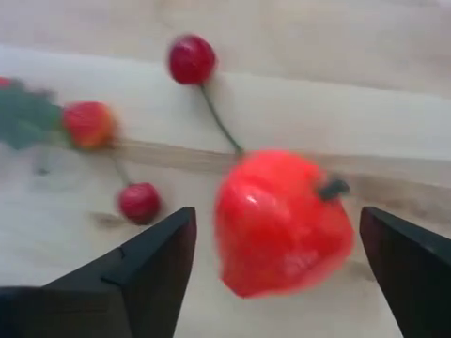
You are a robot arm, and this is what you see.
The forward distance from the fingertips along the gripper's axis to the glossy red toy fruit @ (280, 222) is 0.6 cm.
